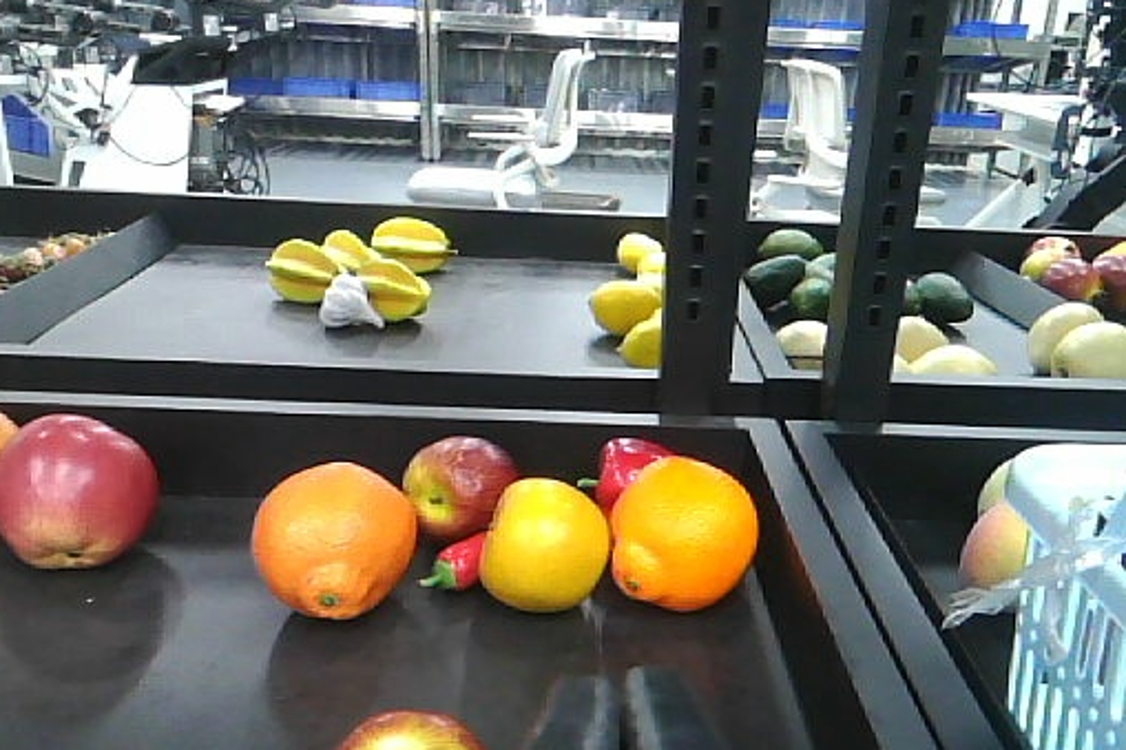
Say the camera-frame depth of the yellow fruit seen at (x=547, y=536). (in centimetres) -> 64.2
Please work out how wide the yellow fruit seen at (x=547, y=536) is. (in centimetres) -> 7.4
